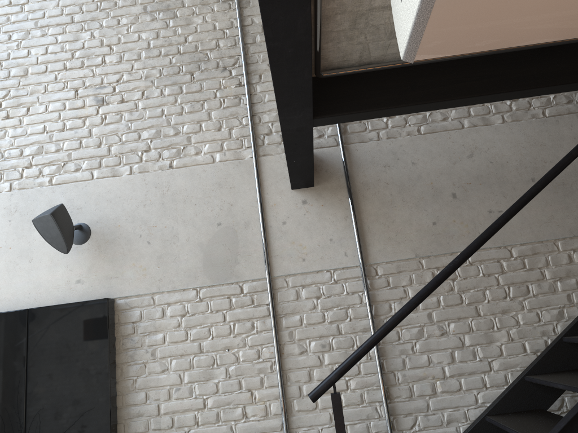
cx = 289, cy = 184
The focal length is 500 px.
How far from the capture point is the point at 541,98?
3279 mm

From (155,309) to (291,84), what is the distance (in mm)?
1820

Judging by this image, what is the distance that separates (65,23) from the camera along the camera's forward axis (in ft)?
12.0

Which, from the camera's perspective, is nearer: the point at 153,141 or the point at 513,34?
the point at 513,34

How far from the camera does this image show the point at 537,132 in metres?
3.21

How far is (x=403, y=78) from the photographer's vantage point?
2234mm

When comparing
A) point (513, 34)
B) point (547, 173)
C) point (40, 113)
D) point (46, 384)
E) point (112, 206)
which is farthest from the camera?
point (40, 113)

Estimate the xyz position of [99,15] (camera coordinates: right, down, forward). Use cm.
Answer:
(-139, -123, 365)

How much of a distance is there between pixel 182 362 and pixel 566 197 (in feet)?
8.32

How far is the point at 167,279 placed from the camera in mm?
3066

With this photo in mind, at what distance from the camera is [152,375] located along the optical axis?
2919 mm

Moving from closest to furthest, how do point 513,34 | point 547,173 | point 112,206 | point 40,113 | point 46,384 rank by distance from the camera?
1. point 513,34
2. point 547,173
3. point 46,384
4. point 112,206
5. point 40,113

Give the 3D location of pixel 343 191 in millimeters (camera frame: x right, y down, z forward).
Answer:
(345, 47, 3167)

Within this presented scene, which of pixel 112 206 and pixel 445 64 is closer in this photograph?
pixel 445 64

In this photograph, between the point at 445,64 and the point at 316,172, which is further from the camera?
the point at 316,172

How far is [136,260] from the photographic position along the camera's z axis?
10.2ft

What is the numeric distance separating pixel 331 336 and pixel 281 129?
1359 millimetres

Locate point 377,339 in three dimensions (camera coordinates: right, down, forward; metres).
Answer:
(0.36, 0.63, 2.02)

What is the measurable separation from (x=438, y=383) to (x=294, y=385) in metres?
0.82

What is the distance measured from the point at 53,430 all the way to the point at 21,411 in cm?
22

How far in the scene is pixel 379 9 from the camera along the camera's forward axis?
6.06 feet

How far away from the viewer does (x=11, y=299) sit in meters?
3.08

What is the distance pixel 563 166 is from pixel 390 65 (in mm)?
881
